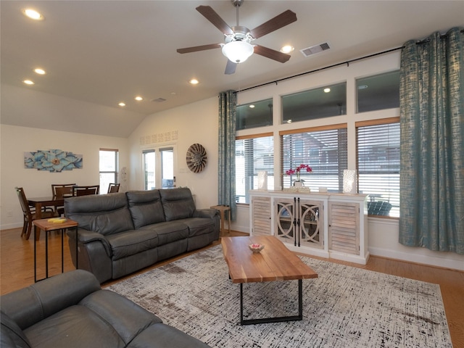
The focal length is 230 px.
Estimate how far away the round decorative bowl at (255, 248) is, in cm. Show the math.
Edge pixels: (248, 246), (264, 246)
Real span ~ 16.0 cm
Span in the image = 264 - 248 = 16 px
Depth = focal length * real span / span in the image = 230 * 16.0 / 16 = 230.0 cm
